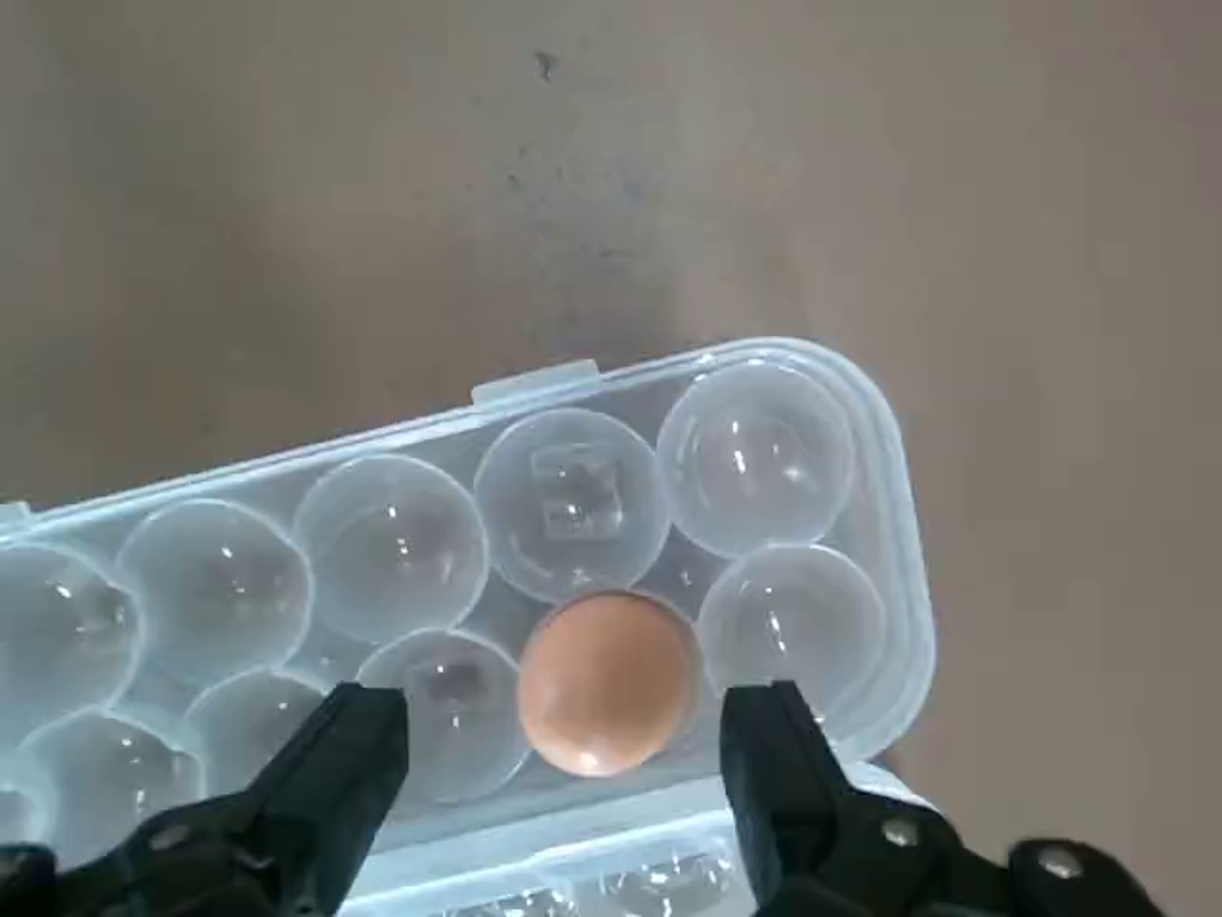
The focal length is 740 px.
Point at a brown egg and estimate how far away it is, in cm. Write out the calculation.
Location: (608, 667)
Edges: (607, 593), (607, 774)
Size in pixels = 774 - 593 = 181 px
True size ≈ 4.3 cm
Depth = focal length × true size / size in pixels = 740 × 4.3 / 181 = 17.6 cm
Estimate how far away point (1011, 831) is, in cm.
23.1
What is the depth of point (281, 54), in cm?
19.7
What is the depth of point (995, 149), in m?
0.202
